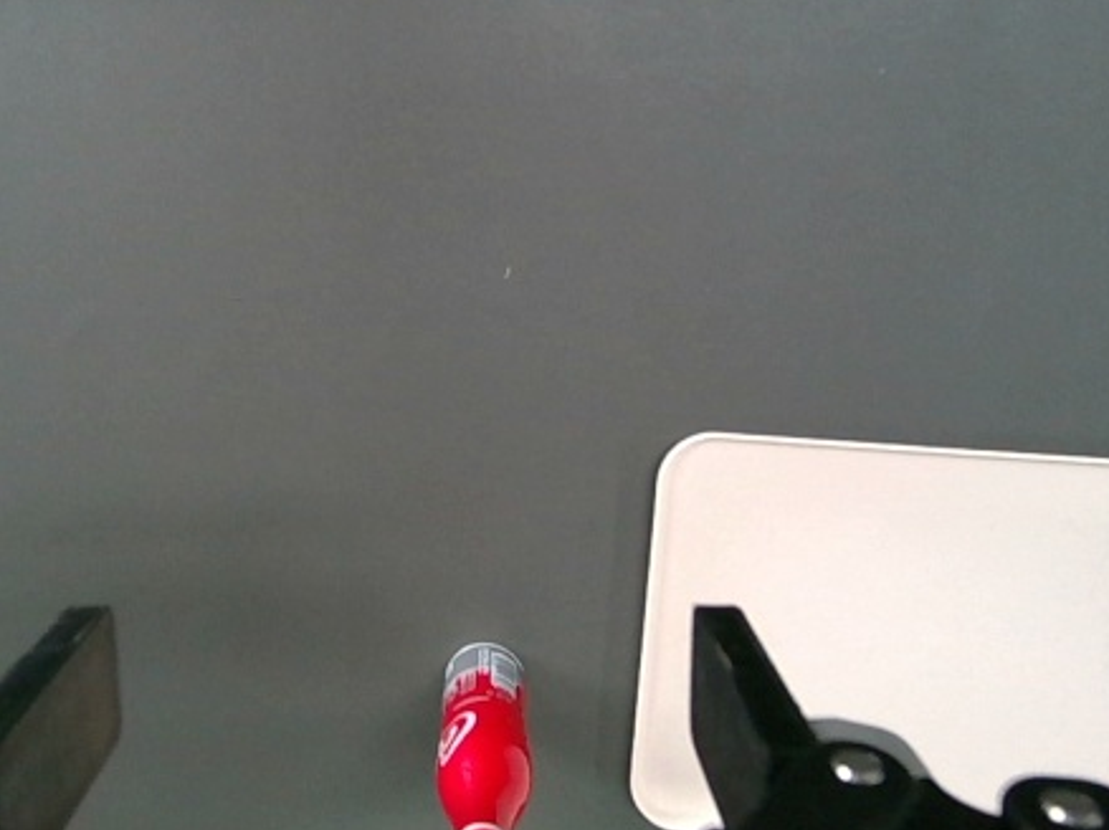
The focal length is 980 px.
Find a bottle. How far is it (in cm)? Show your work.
Pixel: (484, 768)
Edges: (436, 769), (530, 769)
Size in pixels = 530 - 436 = 94 px
Real size ≈ 5.1 cm
Distance from the camera = focal length · real size / size in pixels = 980 · 5.1 / 94 = 53.2 cm
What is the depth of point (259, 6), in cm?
59.3
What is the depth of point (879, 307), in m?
0.60
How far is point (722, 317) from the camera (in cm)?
60.5
